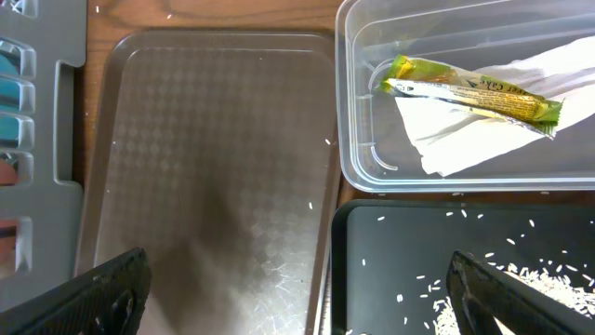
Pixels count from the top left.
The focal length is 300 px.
> How far is it from the fingertips to the black tray at pixel [405, 245] in centimetres? Just the number.
21.1
